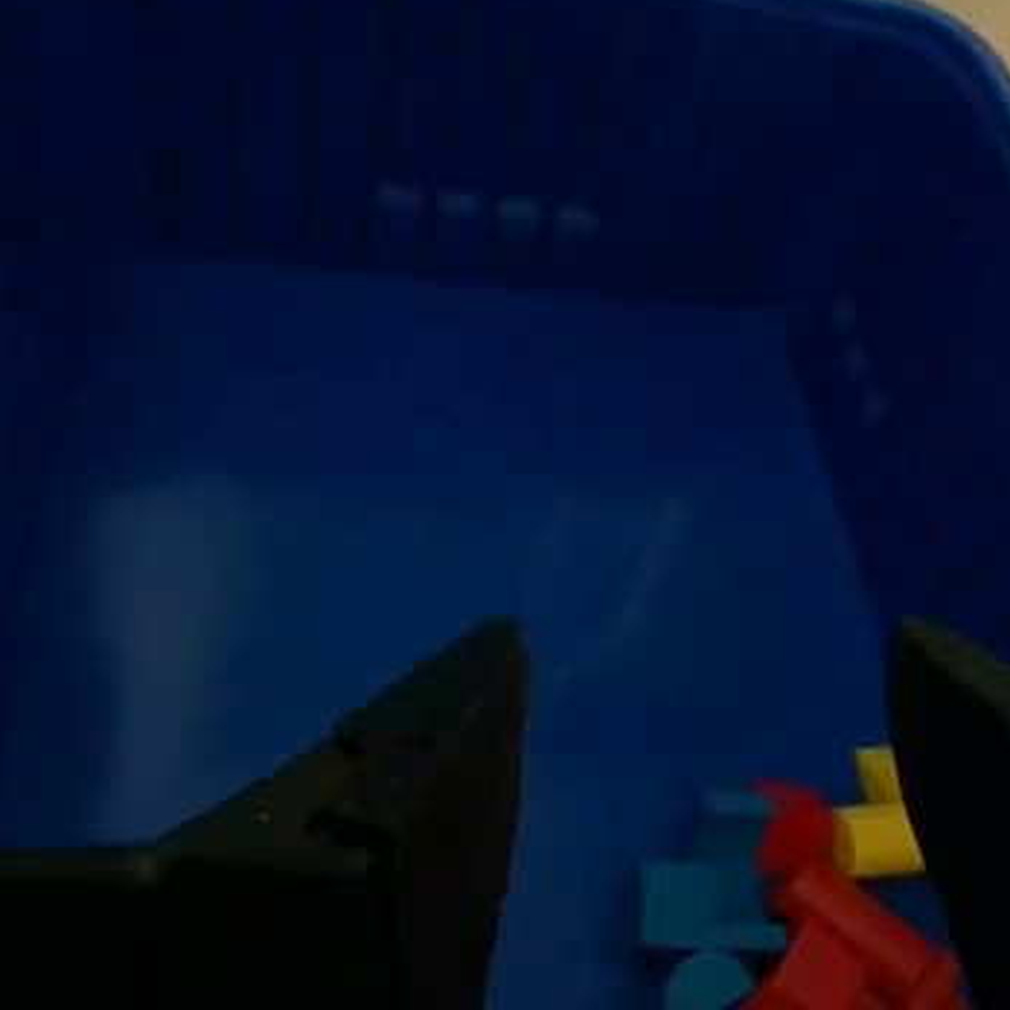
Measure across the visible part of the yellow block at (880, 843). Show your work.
Actual size: about 3.0 cm
Endpoints: (880, 804), (880, 877)
Size in the image = 877 - 804 = 73 px
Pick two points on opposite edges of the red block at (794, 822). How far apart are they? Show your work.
Actual size: about 3.6 cm
Endpoints: (793, 786), (797, 870)
Size in the image = sqrt((797 - 793)^2 + (870 - 786)^2) = 84 px
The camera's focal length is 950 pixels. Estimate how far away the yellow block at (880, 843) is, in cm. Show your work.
Depth = focal length * actual size / size in the image = 950 * 3.0 / 73 = 39.0 cm
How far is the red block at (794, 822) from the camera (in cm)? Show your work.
Depth = focal length * actual size / size in the image = 950 * 3.6 / 84 = 40.7 cm
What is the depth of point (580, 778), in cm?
40.6
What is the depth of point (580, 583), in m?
0.459
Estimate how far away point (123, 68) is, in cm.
40.2
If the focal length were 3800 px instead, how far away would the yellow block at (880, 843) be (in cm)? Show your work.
Depth = focal length * actual size / size in the image = 3800 * 3.0 / 73 = 156.2 cm
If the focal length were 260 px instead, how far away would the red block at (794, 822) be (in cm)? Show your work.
Depth = focal length * actual size / size in the image = 260 * 3.6 / 84 = 11.1 cm
